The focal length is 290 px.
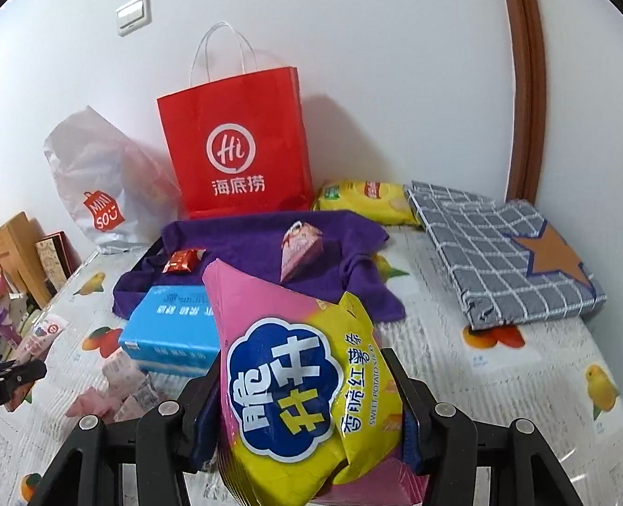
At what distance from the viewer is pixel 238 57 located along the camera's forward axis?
44.8cm

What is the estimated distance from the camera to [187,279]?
15.63 inches

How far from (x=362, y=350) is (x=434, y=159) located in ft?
1.822

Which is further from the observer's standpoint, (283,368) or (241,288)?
(241,288)

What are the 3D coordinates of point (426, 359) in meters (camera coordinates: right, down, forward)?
(0.114, 0.103, 0.253)

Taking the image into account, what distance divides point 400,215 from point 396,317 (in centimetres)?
22.2

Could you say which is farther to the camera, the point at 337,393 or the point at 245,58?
the point at 245,58

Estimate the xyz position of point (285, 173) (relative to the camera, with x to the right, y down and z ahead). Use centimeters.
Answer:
(-4.0, -12.6, 44.1)

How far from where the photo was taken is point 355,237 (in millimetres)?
403

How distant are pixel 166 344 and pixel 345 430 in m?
0.215

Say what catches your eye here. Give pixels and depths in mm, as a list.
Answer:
- purple towel (246, 239): 475 mm
- white plastic bag (102, 188): 408 mm
- red candy (181, 262): 402 mm
- pink packet (299, 248): 352 mm
- blue tissue pack (172, 327): 240 mm
- red paper bag (237, 150): 427 mm

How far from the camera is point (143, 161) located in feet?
1.517

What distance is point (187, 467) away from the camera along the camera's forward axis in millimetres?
55

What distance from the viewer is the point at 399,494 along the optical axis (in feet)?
0.231

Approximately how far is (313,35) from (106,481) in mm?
608

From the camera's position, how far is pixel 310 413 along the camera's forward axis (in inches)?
2.81

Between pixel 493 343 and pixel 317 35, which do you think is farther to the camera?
pixel 317 35

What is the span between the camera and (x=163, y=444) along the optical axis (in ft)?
0.173
